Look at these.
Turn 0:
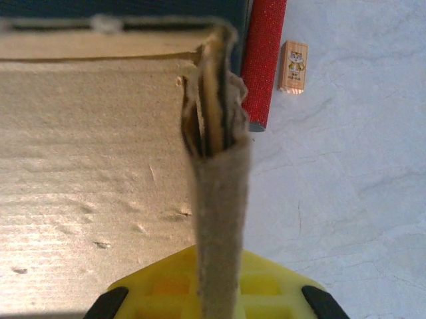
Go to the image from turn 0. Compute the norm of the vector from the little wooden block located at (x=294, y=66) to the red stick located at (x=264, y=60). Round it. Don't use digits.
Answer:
five centimetres
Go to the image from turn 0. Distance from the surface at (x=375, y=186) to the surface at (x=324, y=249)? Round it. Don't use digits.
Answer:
eleven centimetres
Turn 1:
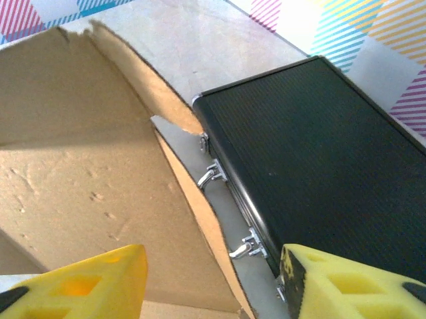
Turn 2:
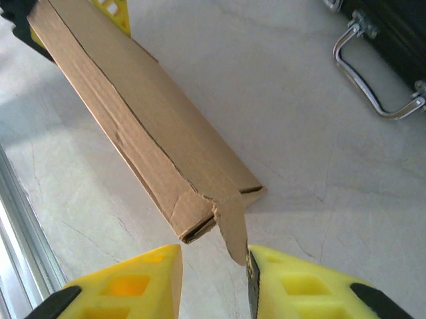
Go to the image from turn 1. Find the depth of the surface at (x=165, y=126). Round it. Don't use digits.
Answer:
thirty-nine centimetres
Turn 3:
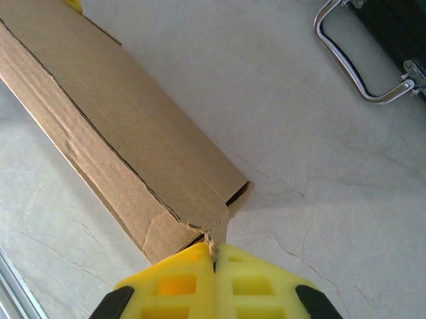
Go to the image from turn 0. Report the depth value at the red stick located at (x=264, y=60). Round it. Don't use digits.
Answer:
twenty-nine centimetres
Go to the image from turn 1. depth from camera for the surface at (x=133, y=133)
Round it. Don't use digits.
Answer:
ten centimetres
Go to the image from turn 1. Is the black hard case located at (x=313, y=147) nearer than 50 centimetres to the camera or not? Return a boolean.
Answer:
true
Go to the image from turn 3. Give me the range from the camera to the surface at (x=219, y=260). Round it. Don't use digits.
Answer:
eight centimetres
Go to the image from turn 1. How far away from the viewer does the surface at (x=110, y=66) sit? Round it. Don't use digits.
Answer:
eight centimetres
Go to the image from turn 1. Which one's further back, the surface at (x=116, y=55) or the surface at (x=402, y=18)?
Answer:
the surface at (x=402, y=18)
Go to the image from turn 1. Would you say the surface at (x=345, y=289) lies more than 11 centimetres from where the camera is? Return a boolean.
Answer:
false
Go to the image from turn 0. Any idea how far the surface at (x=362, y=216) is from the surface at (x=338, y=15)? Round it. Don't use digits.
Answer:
twenty-seven centimetres
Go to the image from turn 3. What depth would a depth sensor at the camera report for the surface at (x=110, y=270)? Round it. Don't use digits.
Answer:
twenty-six centimetres
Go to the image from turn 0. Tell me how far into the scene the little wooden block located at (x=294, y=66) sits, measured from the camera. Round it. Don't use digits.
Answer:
thirty-two centimetres
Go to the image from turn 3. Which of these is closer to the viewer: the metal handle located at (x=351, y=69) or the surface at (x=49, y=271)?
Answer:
the metal handle located at (x=351, y=69)
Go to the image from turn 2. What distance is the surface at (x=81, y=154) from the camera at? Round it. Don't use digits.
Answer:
thirty-three centimetres
